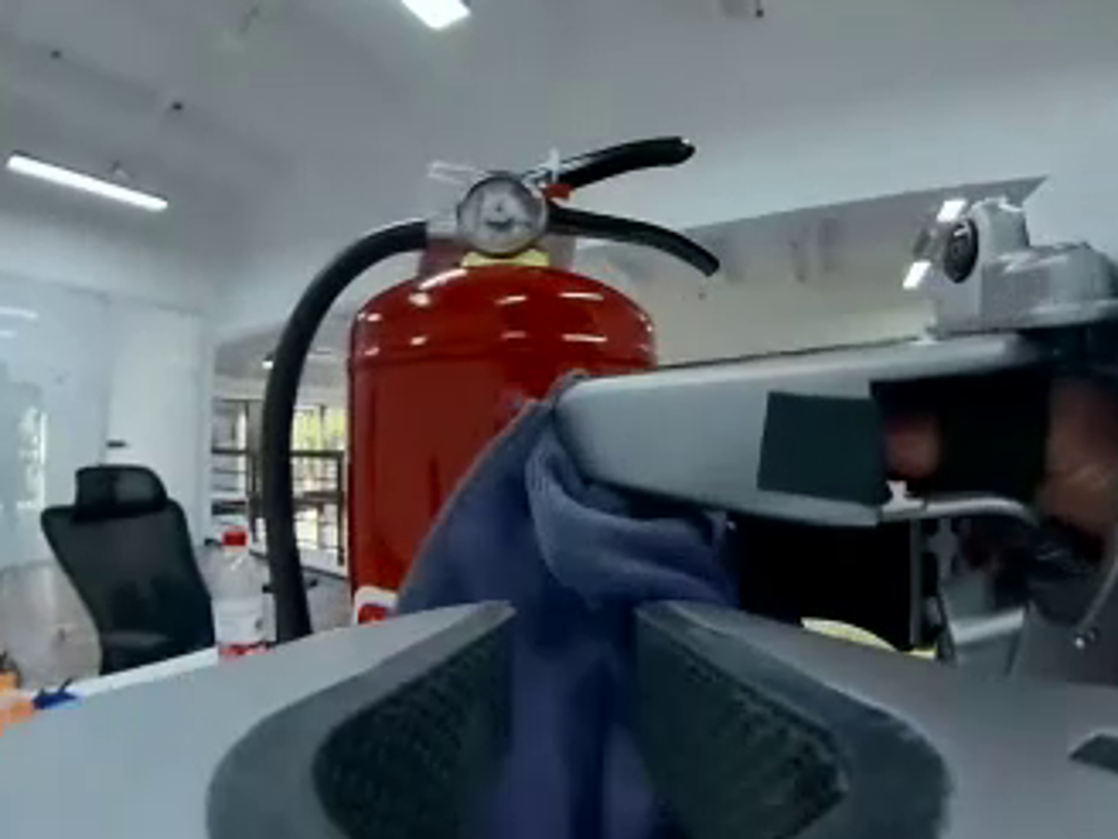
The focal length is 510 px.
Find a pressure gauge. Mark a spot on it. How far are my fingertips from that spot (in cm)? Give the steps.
Where the fingertips would meet: pixel (614, 590), depth ~ 11.0 cm
Pressure gauge: pixel (502, 213), depth ~ 19.7 cm
Ahead = object depth - fingertip depth = 19.7 - 11.0 = 8.7 cm
Right of the fingertips ~ -3.8 cm
Down from the fingertips ~ -10.9 cm
Distance = sqrt(ahead**2 + right**2 + down**2) = sqrt(8.7**2 + (-3.8)**2 + (-10.9)**2) = 14.5 cm
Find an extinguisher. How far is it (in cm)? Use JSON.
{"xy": [495, 322], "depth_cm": 16.1}
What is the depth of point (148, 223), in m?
3.938
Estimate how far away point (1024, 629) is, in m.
0.082
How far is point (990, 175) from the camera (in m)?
2.103
